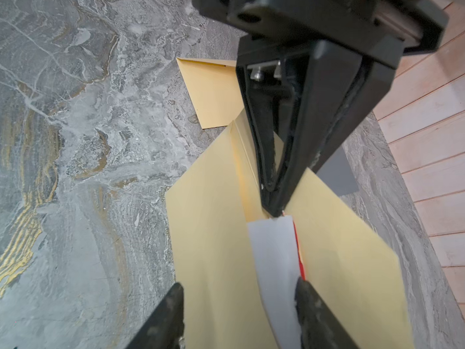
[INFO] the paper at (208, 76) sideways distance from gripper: 6cm left
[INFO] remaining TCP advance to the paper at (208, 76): 29cm
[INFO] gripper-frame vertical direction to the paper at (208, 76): up
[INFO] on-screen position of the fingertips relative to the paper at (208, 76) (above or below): below
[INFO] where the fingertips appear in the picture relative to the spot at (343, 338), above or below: above
